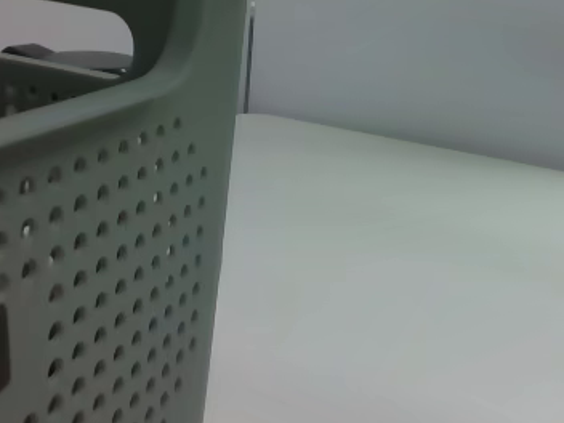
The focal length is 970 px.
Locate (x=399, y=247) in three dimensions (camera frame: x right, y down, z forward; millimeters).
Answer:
(71, 22, 585)

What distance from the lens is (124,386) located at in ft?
0.95

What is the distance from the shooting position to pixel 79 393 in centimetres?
26.6

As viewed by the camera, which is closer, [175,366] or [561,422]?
[175,366]

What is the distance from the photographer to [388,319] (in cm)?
49.1

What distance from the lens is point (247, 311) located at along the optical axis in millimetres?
488

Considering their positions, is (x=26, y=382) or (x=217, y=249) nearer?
(x=26, y=382)

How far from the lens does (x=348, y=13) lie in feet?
2.66

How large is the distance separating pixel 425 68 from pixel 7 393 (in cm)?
61.6

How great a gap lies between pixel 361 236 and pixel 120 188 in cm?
34.5

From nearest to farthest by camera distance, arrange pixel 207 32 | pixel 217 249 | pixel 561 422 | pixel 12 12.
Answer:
pixel 207 32 → pixel 217 249 → pixel 561 422 → pixel 12 12

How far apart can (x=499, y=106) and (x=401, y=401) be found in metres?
0.43

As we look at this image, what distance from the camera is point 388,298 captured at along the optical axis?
1.686 feet

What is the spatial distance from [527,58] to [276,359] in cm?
42.5

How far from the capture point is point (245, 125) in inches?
32.42

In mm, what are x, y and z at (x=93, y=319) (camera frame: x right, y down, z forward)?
(-50, 29, 265)

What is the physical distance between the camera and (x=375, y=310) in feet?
1.64

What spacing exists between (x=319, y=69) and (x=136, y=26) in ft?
1.57

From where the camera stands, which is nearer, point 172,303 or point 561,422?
point 172,303

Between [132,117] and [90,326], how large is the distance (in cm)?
5.6

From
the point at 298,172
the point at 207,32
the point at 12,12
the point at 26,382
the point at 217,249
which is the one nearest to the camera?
the point at 26,382

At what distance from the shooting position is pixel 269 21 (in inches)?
33.00

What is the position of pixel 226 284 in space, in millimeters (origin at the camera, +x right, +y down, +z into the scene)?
(-29, 38, 518)
